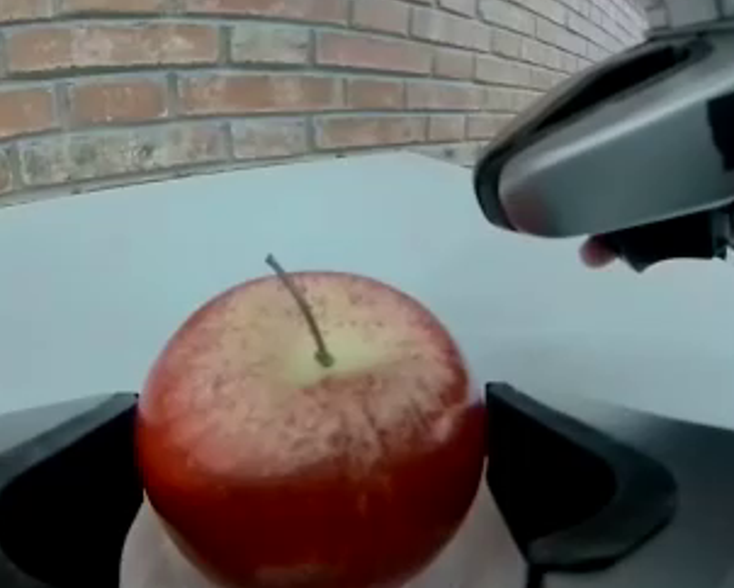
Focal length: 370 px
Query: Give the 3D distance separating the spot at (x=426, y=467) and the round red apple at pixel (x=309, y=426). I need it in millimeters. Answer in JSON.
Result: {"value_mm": 25}
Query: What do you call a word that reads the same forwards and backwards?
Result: It is called a palindrome.
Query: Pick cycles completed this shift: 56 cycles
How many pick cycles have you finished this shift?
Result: I have finished 56 pick cycles this shift.
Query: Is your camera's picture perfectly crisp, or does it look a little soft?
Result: It looks a little soft, with fine detail slightly blurred.
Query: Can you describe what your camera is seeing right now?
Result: A red apple with a thin stem sits between two dark gripper fingers above a pale surface, with a brick wall behind and a grey and black device at the upper right.
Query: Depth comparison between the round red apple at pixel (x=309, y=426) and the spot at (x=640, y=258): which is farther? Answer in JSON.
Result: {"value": "spot at (x=640, y=258)"}
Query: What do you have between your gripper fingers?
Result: A red apple
